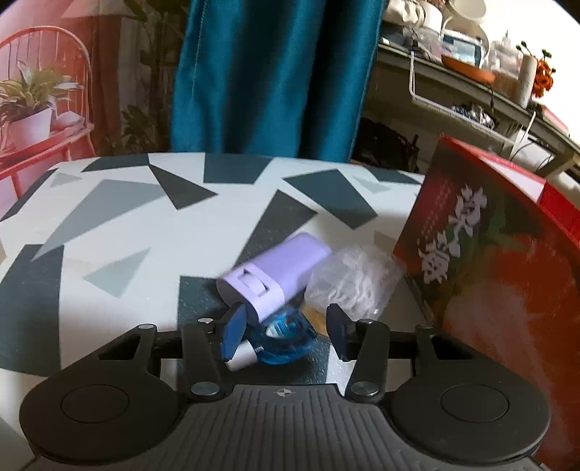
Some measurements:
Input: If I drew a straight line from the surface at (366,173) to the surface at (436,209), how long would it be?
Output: Approx. 9.7 in.
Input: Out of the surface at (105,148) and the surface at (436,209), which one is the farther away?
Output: The surface at (105,148).
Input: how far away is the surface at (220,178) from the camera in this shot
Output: Approx. 12.6 in.
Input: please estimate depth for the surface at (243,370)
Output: Approx. 5.6 in.
